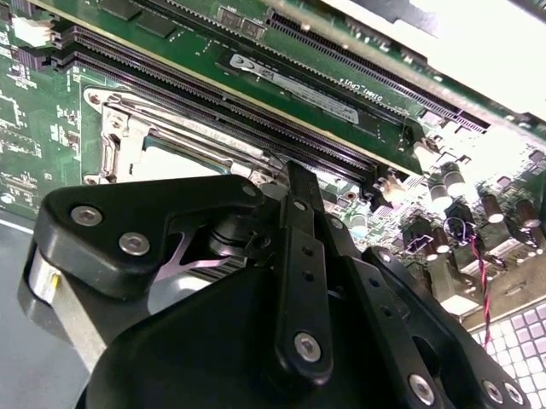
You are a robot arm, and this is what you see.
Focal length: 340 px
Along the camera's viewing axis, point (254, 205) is 4.4 inches out.
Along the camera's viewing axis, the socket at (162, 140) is 6.1 inches out.
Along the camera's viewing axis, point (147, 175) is 6.7 inches out.
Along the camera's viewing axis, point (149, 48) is 3.9 inches out.
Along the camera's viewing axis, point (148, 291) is 3.1 inches out.
